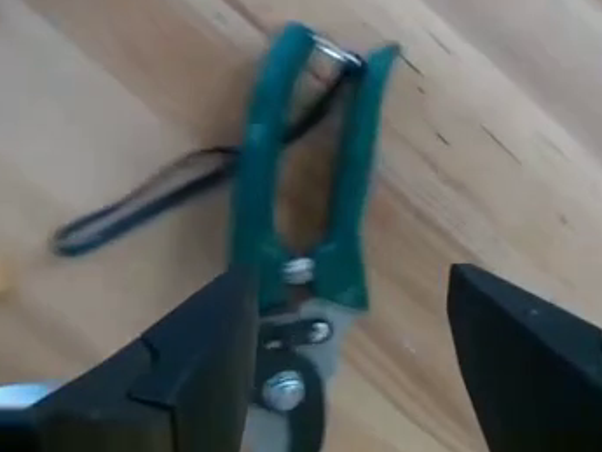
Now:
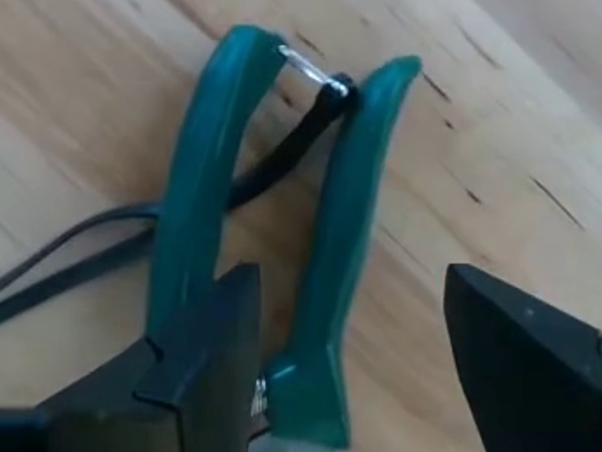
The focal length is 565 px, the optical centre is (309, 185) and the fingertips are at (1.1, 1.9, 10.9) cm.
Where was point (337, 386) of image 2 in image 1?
[361, 266]
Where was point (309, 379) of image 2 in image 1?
[343, 257]
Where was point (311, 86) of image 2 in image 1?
[331, 62]
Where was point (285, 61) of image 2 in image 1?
[314, 48]
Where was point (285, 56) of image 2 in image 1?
[315, 42]
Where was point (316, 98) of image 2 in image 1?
[336, 67]
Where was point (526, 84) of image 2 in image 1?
[471, 64]
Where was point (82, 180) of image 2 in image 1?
[180, 130]
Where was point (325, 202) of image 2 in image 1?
[344, 144]
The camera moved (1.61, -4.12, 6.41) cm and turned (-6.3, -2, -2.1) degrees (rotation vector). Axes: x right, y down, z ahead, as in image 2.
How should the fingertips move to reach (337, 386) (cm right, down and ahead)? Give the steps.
Same point in image 1: (361, 266)
Lens distortion: small
With the camera's turn undone = (361, 266) rotated by (6.3, 2, 2.1) degrees = (379, 206)
Parallax in y = 206 − 386 = -180 px
Pixels from centre = 206 − 185 = 21 px
Depth = (focal length × move down − pixels from centre × move ahead) / parallax = (565 × (-4.12) − 21 × 6.41) / (-180) = (-2327.8 − 134.61) / (-180) = -2462.41 / (-180) = 13.7 cm
Right of the camera = (x − centre x) × depth / focal length = (337 − 309) × 13.7 / 565 = 0.7 cm
Down from the camera = (y − centre y) × depth / focal length = (386 − 185) × 13.7 / 565 = 4.9 cm
From the fingertips = (right, down, depth) − fingertips = (0.7, 4.9, 13.7) − (1.1, 1.9, 10.9) = (-0.4, 3.0, 2.8) cm
Between the fingers? no
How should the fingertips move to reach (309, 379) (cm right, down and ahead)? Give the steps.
Same point in image 1: (343, 257)
Lens distortion: small
With the camera's turn undone = (343, 257) rotated by (6.3, 2, 2.1) degrees = (361, 196)
Parallax in y = 196 − 379 = -183 px
Pixels from centre = 196 − 185 = 11 px
Depth = (focal length × move down − pixels from centre × move ahead) / parallax = (565 × (-4.12) − 11 × 6.41) / (-183) = (-2327.8 − 70.51) / (-183) = -2398.31 / (-183) = 13.1 cm
Right of the camera = (x − centre x) × depth / focal length = (309 − 309) × 13.1 / 565 = 0.0 cm
Down from the camera = (y − centre y) × depth / focal length = (379 − 185) × 13.1 / 565 = 4.5 cm
From the fingertips = (right, down, depth) − fingertips = (0.0, 4.5, 13.1) − (1.1, 1.9, 10.9) = (-1.1, 2.6, 2.2) cm
Between the fingers? no
